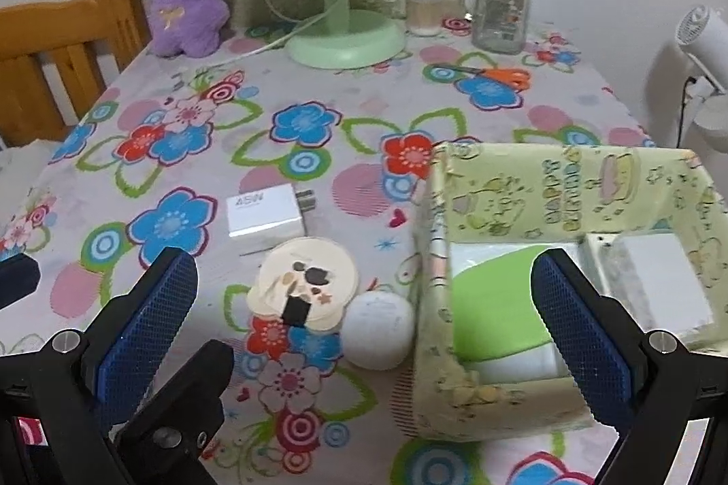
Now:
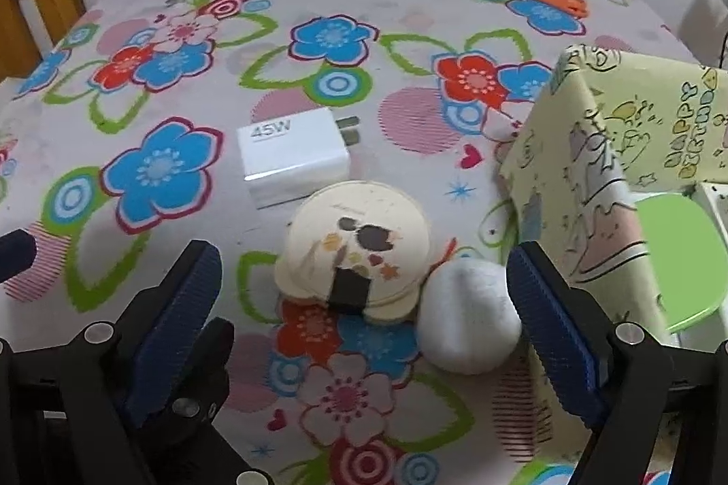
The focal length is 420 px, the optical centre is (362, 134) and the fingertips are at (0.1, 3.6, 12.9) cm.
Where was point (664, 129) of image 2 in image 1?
[535, 195]
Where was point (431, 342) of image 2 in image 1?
[350, 347]
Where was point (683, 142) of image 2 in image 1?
[558, 204]
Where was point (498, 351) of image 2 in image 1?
[395, 356]
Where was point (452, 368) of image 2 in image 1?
[364, 365]
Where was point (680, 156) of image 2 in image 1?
[558, 214]
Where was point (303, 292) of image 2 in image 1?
[266, 311]
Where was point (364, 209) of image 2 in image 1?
[311, 256]
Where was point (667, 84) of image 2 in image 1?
[528, 163]
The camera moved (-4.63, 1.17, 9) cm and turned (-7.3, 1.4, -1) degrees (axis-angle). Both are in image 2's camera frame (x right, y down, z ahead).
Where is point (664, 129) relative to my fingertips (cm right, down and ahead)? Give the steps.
Same point in image 1: (535, 195)
Lens distortion: too large to triangulate
Depth ≈ 17.2 cm
Right of the camera ≈ 15.2 cm
Down from the camera ≈ -0.3 cm
Offset = (right, down, depth) - fingertips = (15.2, -0.3, 17.2) - (0.1, 3.6, 12.9) = (15.1, -3.9, 4.3) cm
Between the fingers? no
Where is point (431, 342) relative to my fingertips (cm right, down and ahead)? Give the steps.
Same point in image 1: (350, 347)
Lens distortion: too large to triangulate
Depth ≈ 16.0 cm
Right of the camera ≈ 2.9 cm
Down from the camera ≈ 8.8 cm
Offset = (right, down, depth) - fingertips = (2.9, 8.8, 16.0) - (0.1, 3.6, 12.9) = (2.8, 5.2, 3.1) cm
Between the fingers? no
